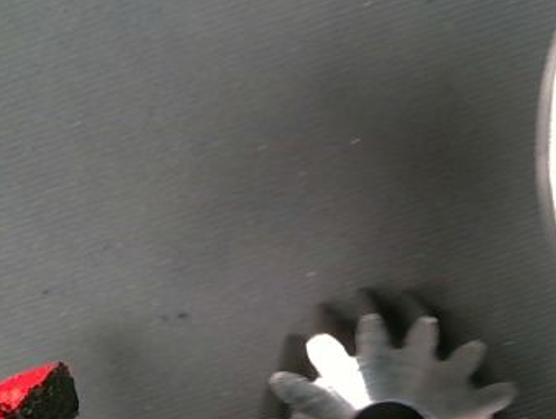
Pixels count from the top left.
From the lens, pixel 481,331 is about 11.2 cm away.
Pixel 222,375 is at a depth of 11.6 cm.
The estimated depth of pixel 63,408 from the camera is 9.5 cm.
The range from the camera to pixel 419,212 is 11.3 cm.
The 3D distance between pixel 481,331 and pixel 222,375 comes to 4.8 cm.
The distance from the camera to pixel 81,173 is 11.7 cm.
